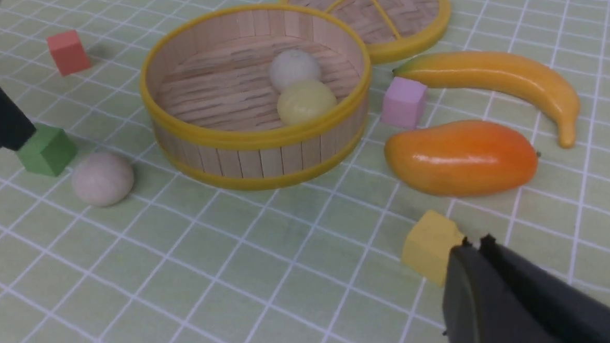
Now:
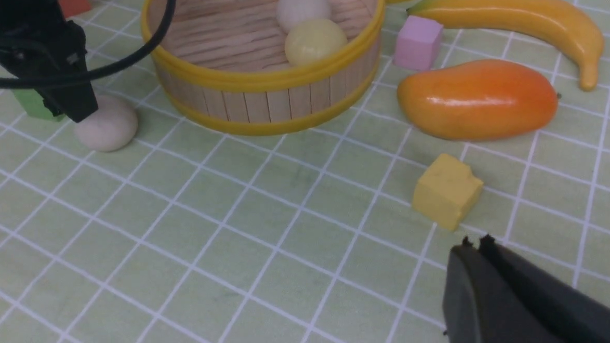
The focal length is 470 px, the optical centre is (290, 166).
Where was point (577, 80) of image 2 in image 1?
[556, 138]
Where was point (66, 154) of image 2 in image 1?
[62, 208]
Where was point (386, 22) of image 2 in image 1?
[374, 81]
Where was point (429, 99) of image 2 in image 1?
[415, 156]
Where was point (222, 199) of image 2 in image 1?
[216, 254]
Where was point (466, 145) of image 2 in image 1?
[452, 201]
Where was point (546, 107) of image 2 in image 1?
[526, 165]
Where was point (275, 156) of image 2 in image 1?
[268, 210]
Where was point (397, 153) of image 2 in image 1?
[386, 208]
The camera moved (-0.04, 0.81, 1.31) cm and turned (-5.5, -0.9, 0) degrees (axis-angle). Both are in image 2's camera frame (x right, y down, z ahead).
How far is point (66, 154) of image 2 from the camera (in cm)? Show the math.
Match in image 1: (62, 208)
Lens distortion: small
Without the rotation = (62, 208) rotated by (5.5, 0.9, 0) degrees = (72, 163)
Disparity in y = 163 - 154 = 9 px, too small to triangulate
Estimated depth ≈ 42.2 cm
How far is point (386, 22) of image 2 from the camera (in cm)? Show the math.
Match in image 1: (374, 81)
Lens distortion: small
Without the rotation = (374, 81) rotated by (5.5, 0.9, 0) degrees = (384, 33)
Disparity in y = 33 - 22 = 11 px
Pixels from centre = 33 - 166 = -133 px
Depth = (focal length × move down - pixels from centre × move ahead) / disparity = (470 × 0.81 - (-133) × 1.31) / 11 = (380.7 - (-174.23)) / 11 = 554.93 / 11 = 50.4 cm
